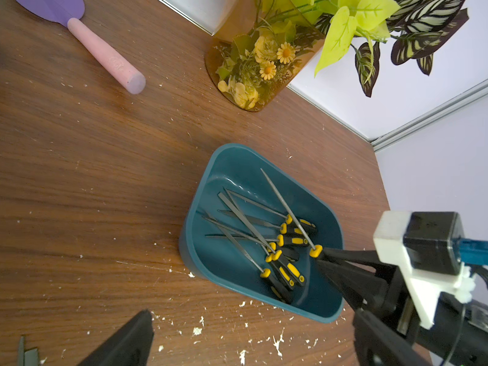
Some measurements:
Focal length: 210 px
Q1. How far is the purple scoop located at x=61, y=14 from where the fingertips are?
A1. Distance is 14.7 in.

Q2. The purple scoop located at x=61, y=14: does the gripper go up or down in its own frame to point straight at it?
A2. The gripper should go up.

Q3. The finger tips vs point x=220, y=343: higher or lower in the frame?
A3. In the frame, the finger tips appear higher than point x=220, y=343.

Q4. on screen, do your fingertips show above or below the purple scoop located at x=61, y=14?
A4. The fingertips appear below the purple scoop located at x=61, y=14 in the camera image.

